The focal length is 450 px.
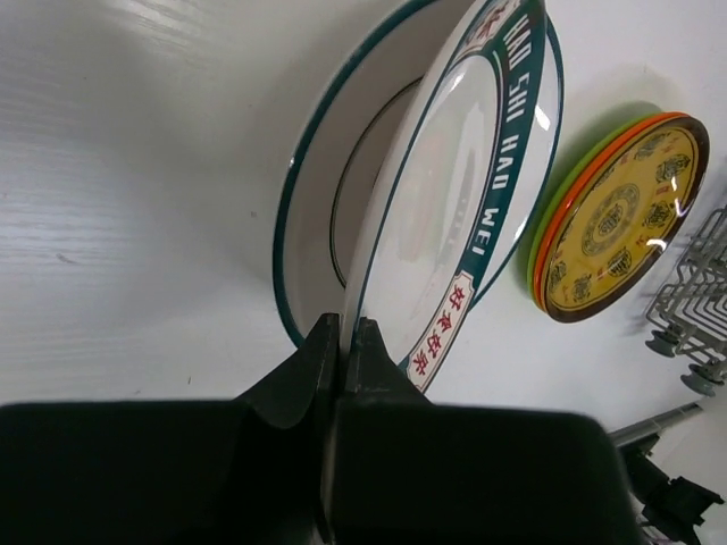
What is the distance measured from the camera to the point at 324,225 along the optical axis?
0.21m

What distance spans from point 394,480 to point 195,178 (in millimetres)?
162

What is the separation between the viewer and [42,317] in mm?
169

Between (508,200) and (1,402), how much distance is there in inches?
9.88

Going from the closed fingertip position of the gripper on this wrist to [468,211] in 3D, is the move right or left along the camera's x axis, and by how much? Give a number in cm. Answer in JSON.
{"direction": "right", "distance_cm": 6.0}

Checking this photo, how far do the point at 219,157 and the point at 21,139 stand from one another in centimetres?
6.1

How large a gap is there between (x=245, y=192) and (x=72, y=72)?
0.07 meters

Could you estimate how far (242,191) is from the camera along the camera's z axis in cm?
18.1

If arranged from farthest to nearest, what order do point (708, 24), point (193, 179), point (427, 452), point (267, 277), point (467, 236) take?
point (708, 24) > point (467, 236) > point (267, 277) > point (193, 179) > point (427, 452)

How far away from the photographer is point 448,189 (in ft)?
0.70

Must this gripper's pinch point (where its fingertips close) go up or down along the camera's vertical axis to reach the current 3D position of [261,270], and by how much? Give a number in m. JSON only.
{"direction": "up", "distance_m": 0.019}

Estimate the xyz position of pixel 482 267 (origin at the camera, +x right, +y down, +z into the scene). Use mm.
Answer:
(67, -5, 251)

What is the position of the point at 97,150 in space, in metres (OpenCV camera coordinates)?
(-0.090, -0.043, 0.149)

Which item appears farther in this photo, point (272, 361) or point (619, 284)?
point (619, 284)

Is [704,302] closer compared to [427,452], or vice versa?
[427,452]

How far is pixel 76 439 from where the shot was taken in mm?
32

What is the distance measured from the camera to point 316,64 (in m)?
0.17

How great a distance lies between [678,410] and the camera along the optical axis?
0.81m

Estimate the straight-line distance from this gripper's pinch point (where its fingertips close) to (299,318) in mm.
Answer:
84

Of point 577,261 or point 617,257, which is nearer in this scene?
point 577,261

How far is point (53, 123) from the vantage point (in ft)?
0.46

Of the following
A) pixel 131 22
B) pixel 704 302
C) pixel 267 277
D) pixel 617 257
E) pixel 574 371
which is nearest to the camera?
pixel 131 22

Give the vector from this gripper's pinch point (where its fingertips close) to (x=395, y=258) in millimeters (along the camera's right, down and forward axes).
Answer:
(21, -25, 54)

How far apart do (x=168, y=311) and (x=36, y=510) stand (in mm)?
176

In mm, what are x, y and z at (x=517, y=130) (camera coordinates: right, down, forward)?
(74, -71, 214)

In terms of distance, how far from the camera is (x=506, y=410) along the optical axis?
0.112ft
